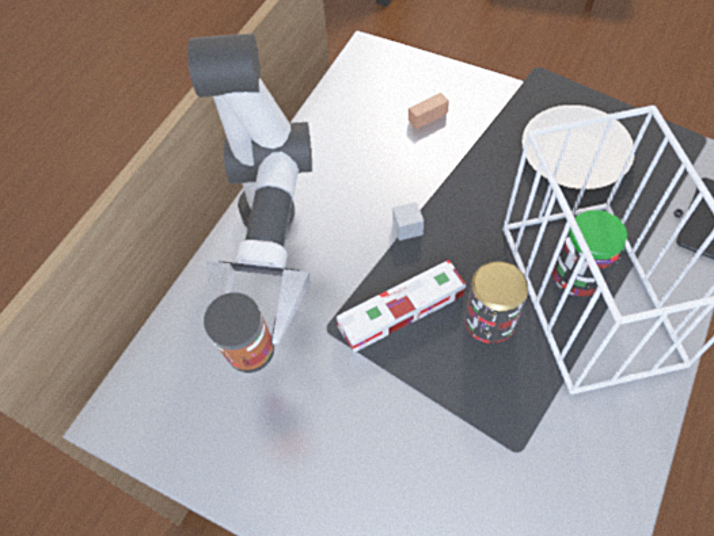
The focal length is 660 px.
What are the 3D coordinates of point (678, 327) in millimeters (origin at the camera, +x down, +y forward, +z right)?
(83, 914, 443)

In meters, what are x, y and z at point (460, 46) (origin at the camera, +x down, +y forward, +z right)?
(-0.819, 2.472, 0.385)

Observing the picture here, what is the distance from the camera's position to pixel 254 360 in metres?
0.764

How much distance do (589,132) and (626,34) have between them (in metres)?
1.593

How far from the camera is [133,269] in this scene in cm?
104.7

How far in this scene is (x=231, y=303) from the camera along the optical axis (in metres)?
0.717

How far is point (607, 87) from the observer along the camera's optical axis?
2333 mm

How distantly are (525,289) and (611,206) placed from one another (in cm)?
29.7

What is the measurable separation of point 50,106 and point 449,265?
6.513 feet

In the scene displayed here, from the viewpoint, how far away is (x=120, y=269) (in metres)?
1.014

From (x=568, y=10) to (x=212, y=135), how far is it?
6.349ft

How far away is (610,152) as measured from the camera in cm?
110.7

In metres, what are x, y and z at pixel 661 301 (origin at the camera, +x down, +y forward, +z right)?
(0.049, 0.943, 0.434)

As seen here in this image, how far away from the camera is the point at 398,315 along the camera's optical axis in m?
0.933

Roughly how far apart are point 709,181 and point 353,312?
0.620 meters

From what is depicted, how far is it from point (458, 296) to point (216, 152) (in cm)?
48.9

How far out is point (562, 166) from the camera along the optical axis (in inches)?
43.30

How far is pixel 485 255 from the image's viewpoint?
102.1cm

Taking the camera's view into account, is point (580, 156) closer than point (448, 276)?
No
